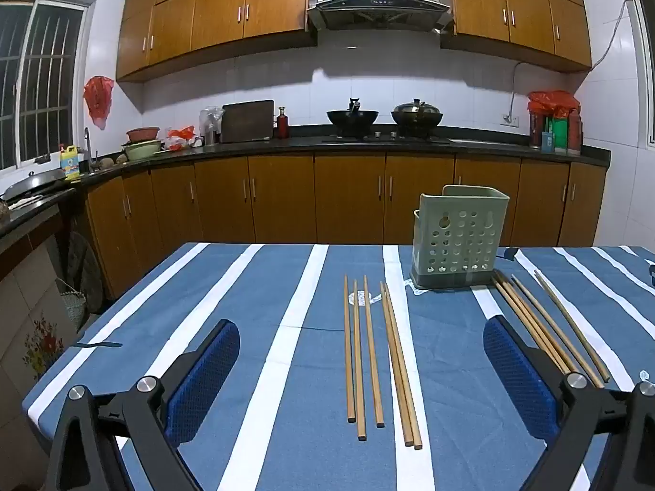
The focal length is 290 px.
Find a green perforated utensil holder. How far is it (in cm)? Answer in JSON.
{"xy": [458, 236], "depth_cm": 40.6}
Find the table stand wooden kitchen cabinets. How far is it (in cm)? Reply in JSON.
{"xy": [309, 202], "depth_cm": 162.3}
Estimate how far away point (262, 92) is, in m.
1.924
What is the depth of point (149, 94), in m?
1.889
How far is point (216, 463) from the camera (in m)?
0.162
